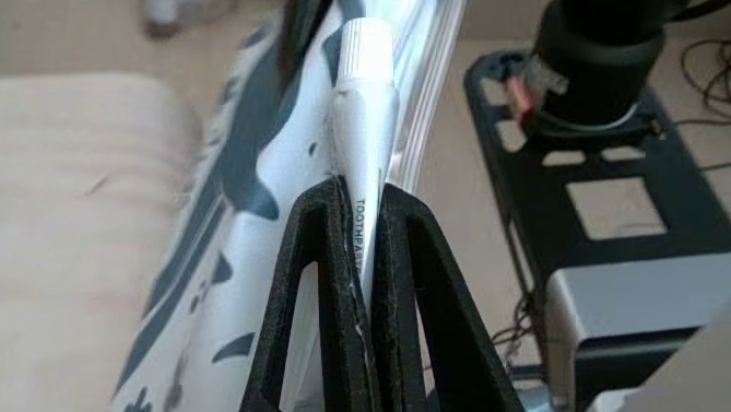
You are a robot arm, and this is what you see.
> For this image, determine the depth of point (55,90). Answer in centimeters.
30.8 centimeters
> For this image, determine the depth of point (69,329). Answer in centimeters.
23.7 centimeters
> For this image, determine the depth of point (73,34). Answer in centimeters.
143.7 centimeters
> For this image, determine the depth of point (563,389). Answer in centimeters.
45.4 centimeters
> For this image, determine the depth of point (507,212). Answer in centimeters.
52.4 centimeters
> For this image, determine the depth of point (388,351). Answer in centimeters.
9.2 centimeters
